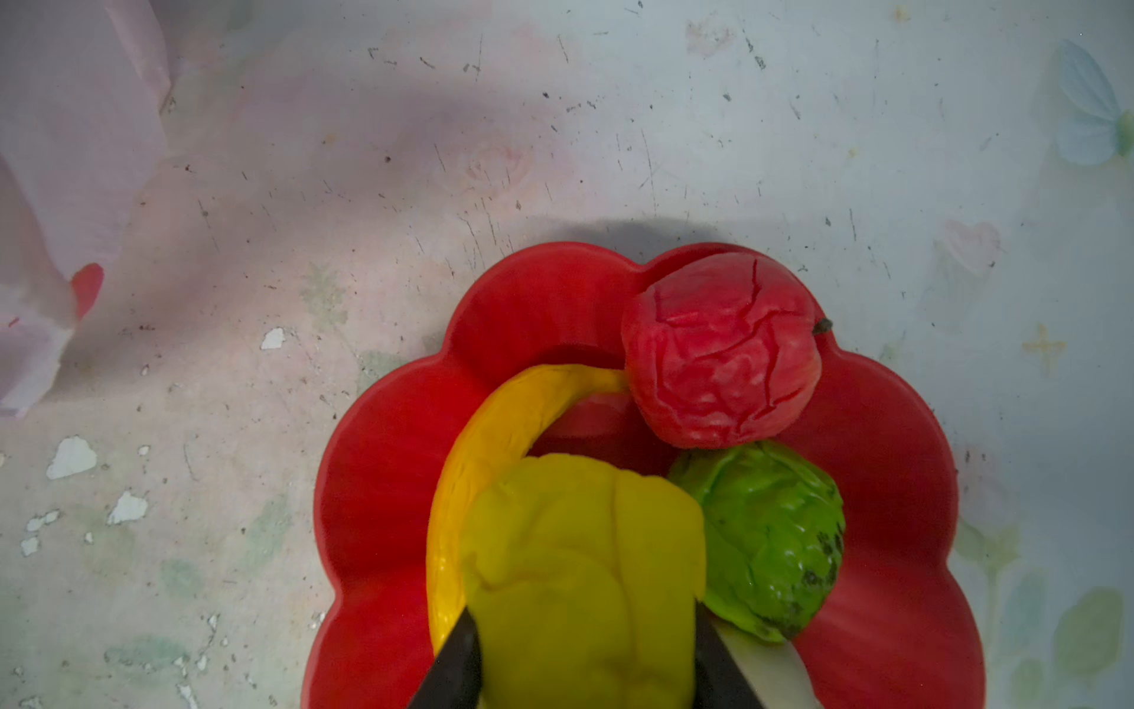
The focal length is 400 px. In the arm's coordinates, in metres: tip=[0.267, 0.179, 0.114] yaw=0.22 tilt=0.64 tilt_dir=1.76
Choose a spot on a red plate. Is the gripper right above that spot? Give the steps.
Red plate: at (393, 459)
Going straight down, the gripper lands at: (572, 599)
Gap right in the picture ≈ -0.072 m
Gap up in the picture ≈ 0.027 m
Picture right, in the arm's axes = (cos(yaw), sin(yaw)) = (cos(0.22), sin(0.22)) = (0.976, 0.218)
Picture up, in the arm's axes = (-sin(yaw), cos(yaw)) = (-0.218, 0.976)
Move = gap right × picture right + gap up × picture up = -0.072 × (0.976, 0.218) + 0.027 × (-0.218, 0.976) = (-0.076, 0.011) m
New position = tip + move = (0.267, 0.179) + (-0.076, 0.011) = (0.191, 0.190) m
Distance to move = √((-0.076)² + 0.011²) = 0.077 m
Lined up (within 0.02 m)? 0.077 ≥ 0.02, so no
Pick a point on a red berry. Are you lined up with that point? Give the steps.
Red berry: at (721, 350)
Going straight down, the gripper lands at: (572, 599)
Gap right in the picture ≈ 0.050 m
Gap up in the picture ≈ 0.062 m
Picture right, in the arm's axes = (cos(yaw), sin(yaw)) = (cos(0.22), sin(0.22)) = (0.976, 0.218)
Picture up, in the arm's axes = (-sin(yaw), cos(yaw)) = (-0.218, 0.976)
Move = gap right × picture right + gap up × picture up = 0.050 × (0.976, 0.218) + 0.062 × (-0.218, 0.976) = (0.035, 0.071) m
New position = tip + move = (0.267, 0.179) + (0.035, 0.071) = (0.302, 0.250) m
Distance to move = √(0.035² + 0.071²) = 0.079 m
Lined up (within 0.02 m)? 0.079 ≥ 0.02, so no
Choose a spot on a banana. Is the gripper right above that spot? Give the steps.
Banana: at (491, 442)
Going straight down, the gripper lands at: (572, 599)
Gap right in the picture ≈ -0.029 m
Gap up in the picture ≈ 0.034 m
Picture right, in the arm's axes = (cos(yaw), sin(yaw)) = (cos(0.22), sin(0.22)) = (0.976, 0.218)
Picture up, in the arm's axes = (-sin(yaw), cos(yaw)) = (-0.218, 0.976)
Move = gap right × picture right + gap up × picture up = -0.029 × (0.976, 0.218) + 0.034 × (-0.218, 0.976) = (-0.036, 0.027) m
New position = tip + move = (0.267, 0.179) + (-0.036, 0.027) = (0.231, 0.206) m
Distance to move = √((-0.036)² + 0.027²) = 0.045 m
Lined up (within 0.02 m)? 0.045 ≥ 0.02, so no
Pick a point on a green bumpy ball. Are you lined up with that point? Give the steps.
Green bumpy ball: at (772, 539)
Going straight down, the gripper lands at: (572, 599)
Gap right in the picture ≈ 0.069 m
Gap up in the picture ≈ 0.003 m
Picture right, in the arm's axes = (cos(yaw), sin(yaw)) = (cos(0.22), sin(0.22)) = (0.976, 0.218)
Picture up, in the arm's axes = (-sin(yaw), cos(yaw)) = (-0.218, 0.976)
Move = gap right × picture right + gap up × picture up = 0.069 × (0.976, 0.218) + 0.003 × (-0.218, 0.976) = (0.067, 0.018) m
New position = tip + move = (0.267, 0.179) + (0.067, 0.018) = (0.334, 0.197) m
Distance to move = √(0.067² + 0.018²) = 0.069 m
Lined up (within 0.02 m)? 0.069 ≥ 0.02, so no
